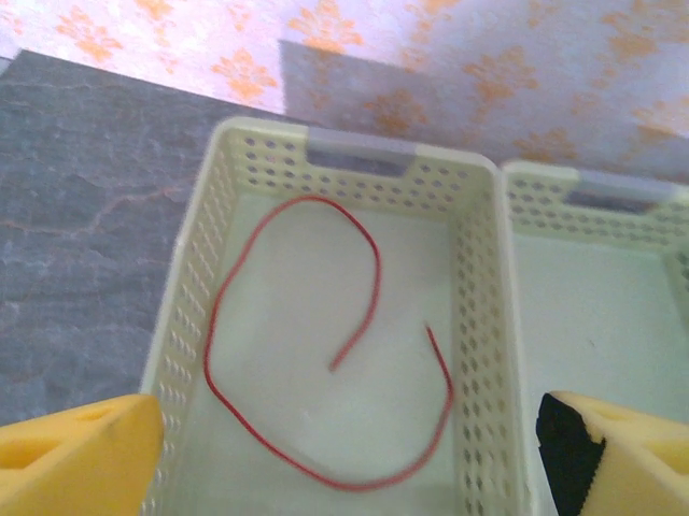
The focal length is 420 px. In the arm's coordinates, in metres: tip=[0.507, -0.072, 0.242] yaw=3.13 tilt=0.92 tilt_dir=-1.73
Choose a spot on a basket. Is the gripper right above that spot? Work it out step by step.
Basket: pixel (360, 419)
Going straight down, the gripper lands at: (288, 448)
Offset right in the picture ≈ 0.050 m
Offset up in the picture ≈ 0.019 m
Picture right, in the arm's axes = (cos(yaw), sin(yaw)) = (cos(3.13), sin(3.13)) = (-1.000, 0.012)
Picture up, in the arm's axes = (-sin(yaw), cos(yaw)) = (-0.012, -1.000)
Move = offset right × picture right + offset up × picture up = 0.050 × (-1.000, 0.012) + 0.019 × (-0.012, -1.000) = (-0.050, -0.018) m
New position = tip + move = (0.507, -0.072) + (-0.050, -0.018) = (0.457, -0.090) m
Length of the move = √((-0.050)² + (-0.018)²) = 0.053 m
Lined up (within 0.02 m)? 0.053 ≥ 0.02, so no
